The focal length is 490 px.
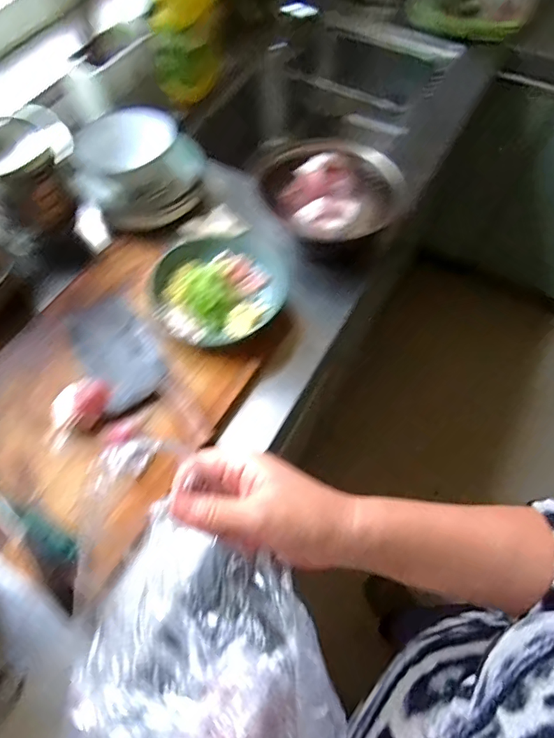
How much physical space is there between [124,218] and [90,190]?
65 millimetres

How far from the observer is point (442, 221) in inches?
62.57

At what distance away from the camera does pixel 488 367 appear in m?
1.860

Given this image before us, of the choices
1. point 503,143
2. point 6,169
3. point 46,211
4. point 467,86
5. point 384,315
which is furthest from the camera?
point 384,315

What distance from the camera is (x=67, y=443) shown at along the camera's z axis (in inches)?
23.77

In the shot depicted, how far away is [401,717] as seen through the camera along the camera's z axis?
37.9 cm

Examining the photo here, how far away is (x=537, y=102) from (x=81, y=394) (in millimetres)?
1296

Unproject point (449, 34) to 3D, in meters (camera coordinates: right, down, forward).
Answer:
(0.408, -0.796, 1.203)

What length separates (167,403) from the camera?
614 mm

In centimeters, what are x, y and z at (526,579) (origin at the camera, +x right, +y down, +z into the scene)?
(17.4, 14.7, 33.9)

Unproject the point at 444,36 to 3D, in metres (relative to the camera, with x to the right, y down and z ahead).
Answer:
(0.400, -0.799, 1.213)

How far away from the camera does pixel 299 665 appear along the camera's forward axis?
286 mm

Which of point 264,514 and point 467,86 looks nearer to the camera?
point 264,514

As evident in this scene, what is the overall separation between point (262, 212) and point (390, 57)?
0.662m

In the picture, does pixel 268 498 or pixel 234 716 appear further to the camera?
pixel 268 498

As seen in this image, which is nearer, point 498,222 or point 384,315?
point 498,222

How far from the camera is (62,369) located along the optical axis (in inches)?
26.07

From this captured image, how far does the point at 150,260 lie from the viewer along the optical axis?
0.738 metres

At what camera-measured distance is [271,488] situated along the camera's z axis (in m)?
0.321

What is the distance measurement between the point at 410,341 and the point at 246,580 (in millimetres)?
1716

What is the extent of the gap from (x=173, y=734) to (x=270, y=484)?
14.9 centimetres

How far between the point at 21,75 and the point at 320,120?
68.1 cm

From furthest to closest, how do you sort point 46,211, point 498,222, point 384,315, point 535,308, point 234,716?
point 384,315, point 535,308, point 498,222, point 46,211, point 234,716
